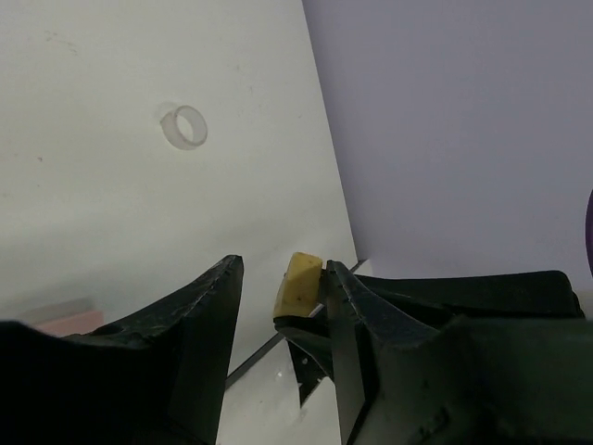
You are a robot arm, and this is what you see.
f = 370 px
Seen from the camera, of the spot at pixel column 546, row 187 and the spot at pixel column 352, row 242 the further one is the spot at pixel column 352, row 242.
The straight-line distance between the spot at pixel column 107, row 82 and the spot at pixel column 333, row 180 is 50.7 centimeters.
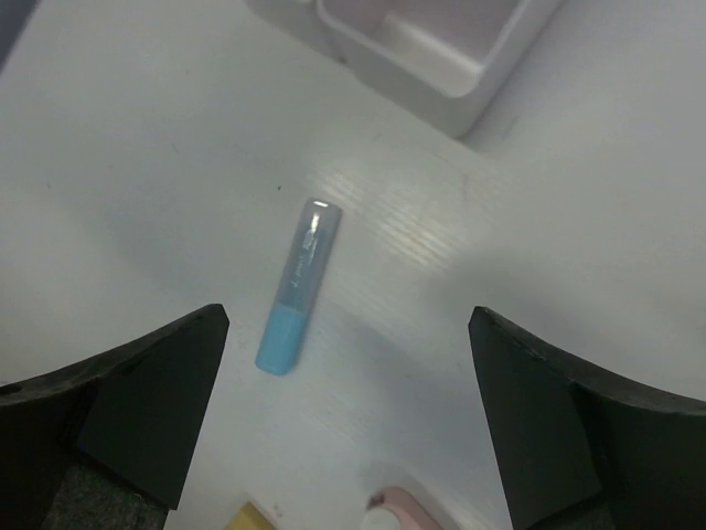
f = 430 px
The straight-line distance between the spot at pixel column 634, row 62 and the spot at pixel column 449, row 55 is 11.1 centimeters.
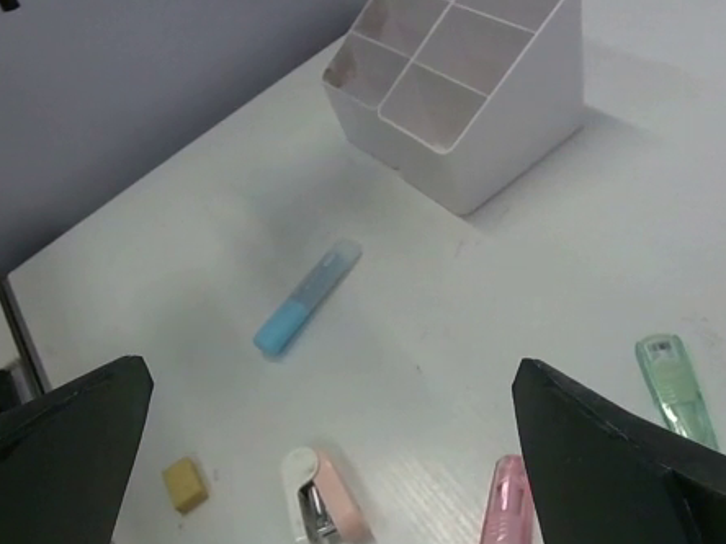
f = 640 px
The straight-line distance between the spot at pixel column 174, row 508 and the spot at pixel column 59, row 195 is 43.9 centimeters.
